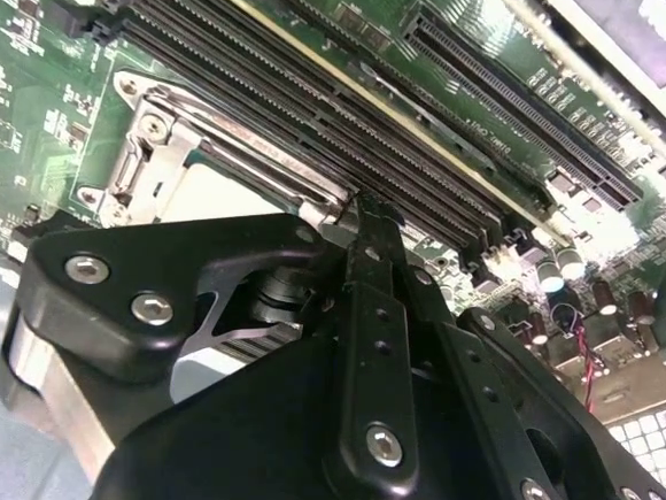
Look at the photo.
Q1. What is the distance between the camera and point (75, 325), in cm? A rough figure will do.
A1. ~7 cm.

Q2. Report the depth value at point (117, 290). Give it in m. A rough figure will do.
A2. ~0.07 m.

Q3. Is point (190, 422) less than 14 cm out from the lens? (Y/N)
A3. Y.

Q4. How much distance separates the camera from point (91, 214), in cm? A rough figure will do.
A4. ~18 cm.

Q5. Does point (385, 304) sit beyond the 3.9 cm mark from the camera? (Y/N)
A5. Y.

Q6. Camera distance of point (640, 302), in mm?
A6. ~172 mm.

